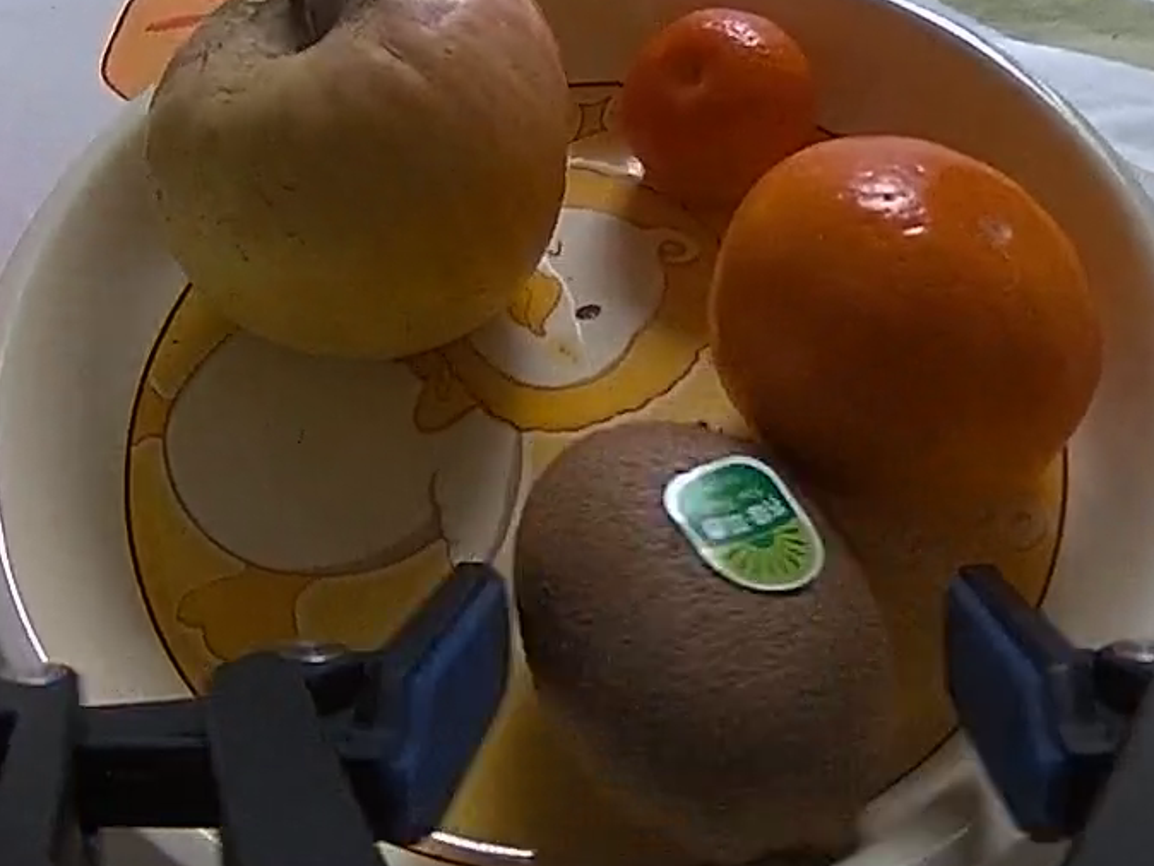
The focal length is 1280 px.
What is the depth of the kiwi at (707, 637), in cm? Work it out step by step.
True span ~ 3.6 cm
Opposite edges: (582, 747), (822, 538)
Span in pixels = sqrt((822 - 582)**2 + (747 - 538)**2) = 318 px
Distance from the camera = focal length * true span / span in pixels = 1280 * 3.6 / 318 = 14.5 cm
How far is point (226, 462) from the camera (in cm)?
21.0
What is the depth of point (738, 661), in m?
0.13
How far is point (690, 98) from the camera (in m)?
0.24
